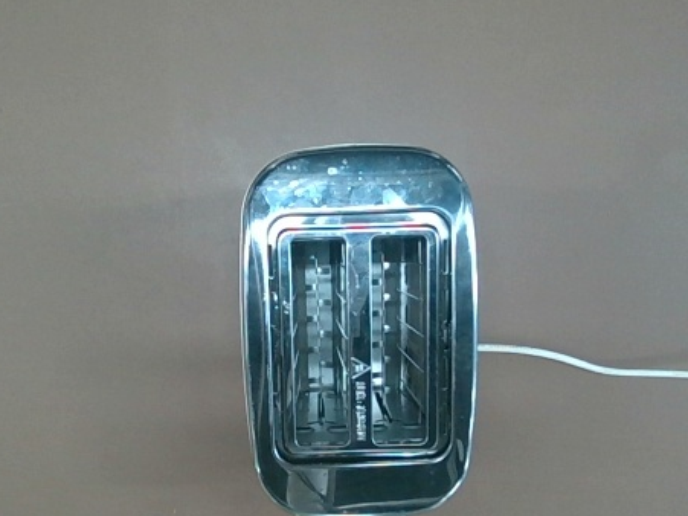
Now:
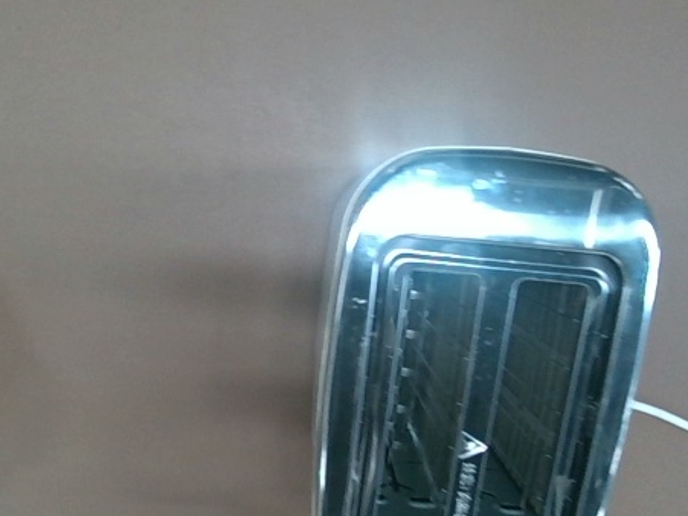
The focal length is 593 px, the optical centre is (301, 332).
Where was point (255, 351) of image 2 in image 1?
[213, 345]
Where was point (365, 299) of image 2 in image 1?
[261, 265]
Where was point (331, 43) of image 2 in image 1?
[242, 91]
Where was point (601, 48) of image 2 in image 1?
[454, 69]
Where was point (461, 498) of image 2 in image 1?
[359, 411]
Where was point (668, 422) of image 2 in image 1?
[568, 364]
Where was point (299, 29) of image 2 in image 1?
[216, 84]
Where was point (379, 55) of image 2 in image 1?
[281, 96]
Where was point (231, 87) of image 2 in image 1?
[168, 135]
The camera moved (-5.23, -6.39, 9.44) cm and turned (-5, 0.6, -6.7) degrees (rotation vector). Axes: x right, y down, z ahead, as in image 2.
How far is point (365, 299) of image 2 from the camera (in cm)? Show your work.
Same point in image 1: (261, 265)
Lens distortion: small
Without the rotation = (261, 265) rotated by (5, -0.6, 6.7) degrees = (265, 207)
Parallax in x = 265 − 365 = -100 px
Pixels from centre = 265 − 301 = -36 px
Depth = (focal length × move right − pixels from centre × move ahead) ÷ parallax = (593 × (-5.23) − (-36) × 9.44) ÷ (-100) = (-3101.39 − (-339.84)) ÷ (-100) = -2761.55 ÷ (-100) = 27.6 cm
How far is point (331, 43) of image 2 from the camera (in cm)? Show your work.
Same point in image 1: (242, 91)
Lens distortion: small
Without the rotation = (242, 91) rotated by (5, -0.6, 6.7) degrees = (266, 22)
Parallax in x = 266 − 331 = -65 px
Pixels from centre = 266 − 301 = -35 px
Depth = (focal length × move right − pixels from centre × move ahead) ÷ parallax = (593 × (-5.23) − (-35) × 9.44) ÷ (-65) = (-3101.39 − (-330.4)) ÷ (-65) = -2770.99 ÷ (-65) = 42.6 cm
